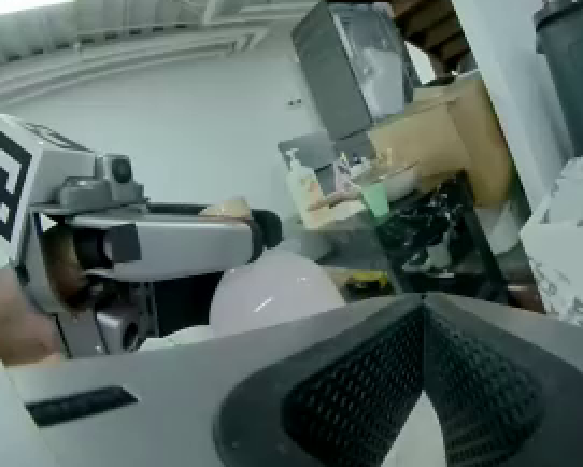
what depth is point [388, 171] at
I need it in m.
1.140 m
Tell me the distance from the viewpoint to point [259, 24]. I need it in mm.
3017 mm
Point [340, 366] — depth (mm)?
79 mm
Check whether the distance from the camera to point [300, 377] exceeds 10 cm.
no
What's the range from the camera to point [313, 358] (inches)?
3.1 in
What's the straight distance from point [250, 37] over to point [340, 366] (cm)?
378.8 cm
